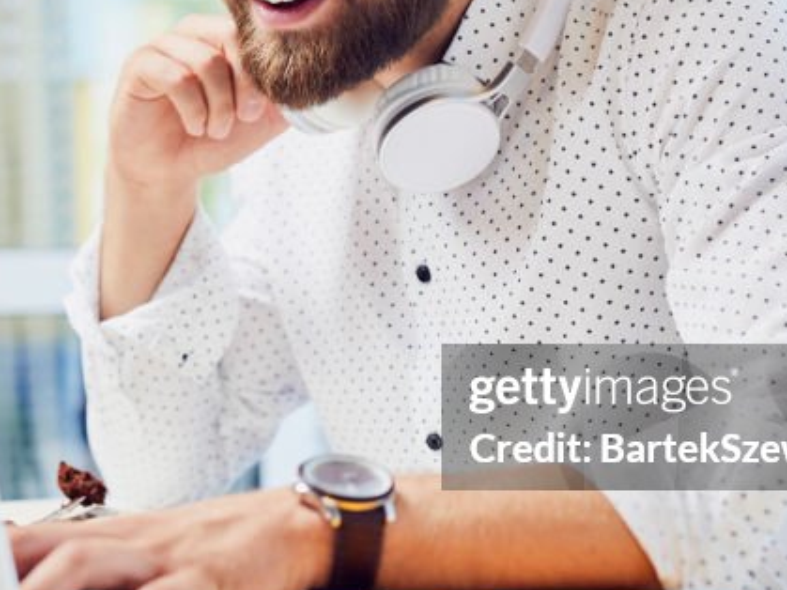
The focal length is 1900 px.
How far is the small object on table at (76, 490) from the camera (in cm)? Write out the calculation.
Edges: (44, 515), (101, 515)
Physical span ≈ 3.7 cm
Span in the image = 101 − 44 = 57 px
Distance = focal length × physical span / span in the image = 1900 × 3.7 / 57 = 123.3 cm
